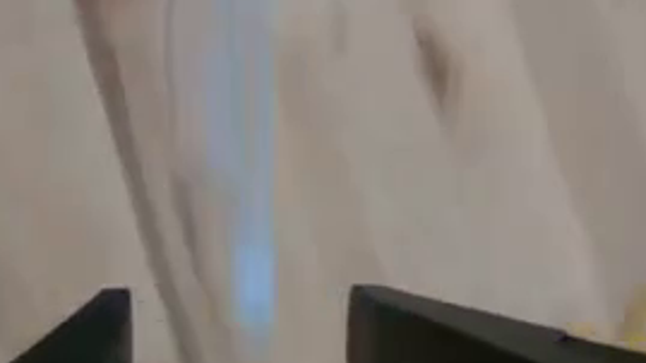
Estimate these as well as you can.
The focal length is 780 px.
depth of point x=190, y=58
Give it in inches.
Answer:
11.9 in.
When you look at this picture and think about how far things are from the camera, which would you say is nearer, point x=635, y=217 or point x=313, y=332?
Answer:
Point x=313, y=332.
How far apart, point to point, are point x=498, y=256 and point x=313, y=332, in inches?
Answer:
3.3 in.
